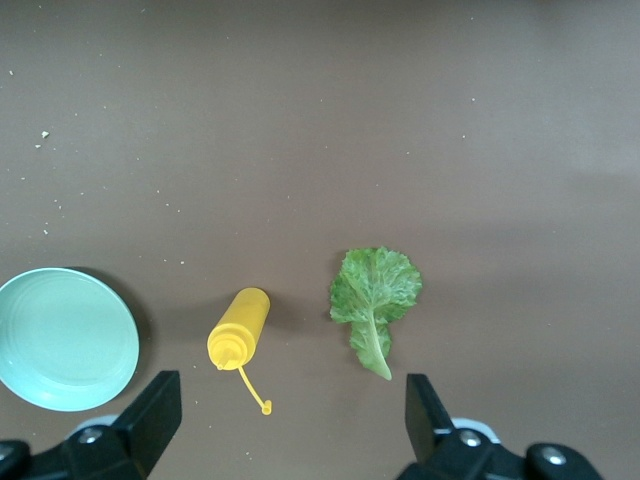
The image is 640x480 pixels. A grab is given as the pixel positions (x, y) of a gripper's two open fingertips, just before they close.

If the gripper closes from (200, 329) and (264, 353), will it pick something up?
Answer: Yes

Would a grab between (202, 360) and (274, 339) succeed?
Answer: Yes

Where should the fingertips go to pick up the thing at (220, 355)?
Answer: [[202, 325], [264, 353]]

